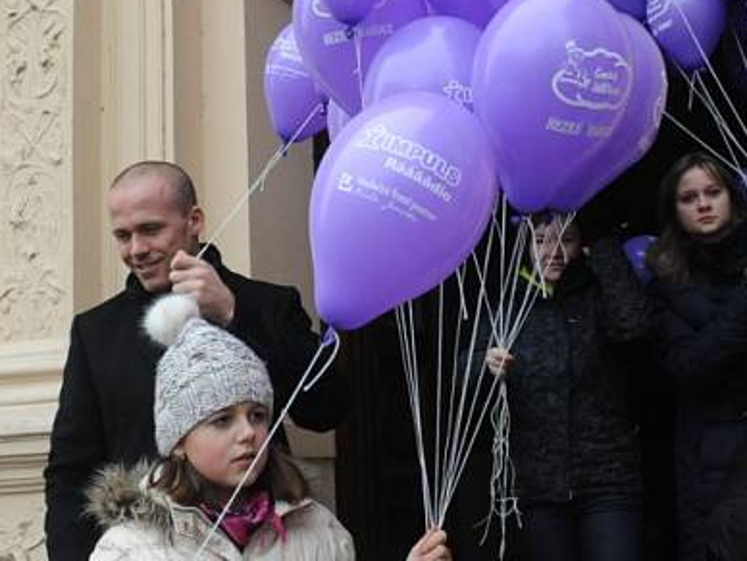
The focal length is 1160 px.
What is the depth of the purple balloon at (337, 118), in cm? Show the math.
Opposite edges: (329, 98), (329, 144)
True size ≈ 13.6 cm
Apparent size = 144 - 98 = 46 px
Depth = focal length * true size / apparent size = 1160 * 13.6 / 46 = 343.0 cm
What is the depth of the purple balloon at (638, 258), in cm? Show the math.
Opposite edges: (642, 234), (642, 282)
True size ≈ 20.8 cm
Apparent size = 282 - 234 = 48 px
Depth = focal length * true size / apparent size = 1160 * 20.8 / 48 = 502.7 cm
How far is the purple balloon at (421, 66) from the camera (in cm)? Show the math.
Opposite edges: (371, 61), (474, 60)
True size ≈ 24.5 cm
Apparent size = sqrt((474 - 371)^2 + (61 - 60)^2) = 103 px
Depth = focal length * true size / apparent size = 1160 * 24.5 / 103 = 275.9 cm
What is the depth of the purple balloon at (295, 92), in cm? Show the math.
Opposite edges: (273, 41), (318, 133)
True size ≈ 33.1 cm
Apparent size = sqrt((318 - 273)^2 + (133 - 41)^2) = 102 px
Depth = focal length * true size / apparent size = 1160 * 33.1 / 102 = 376.4 cm
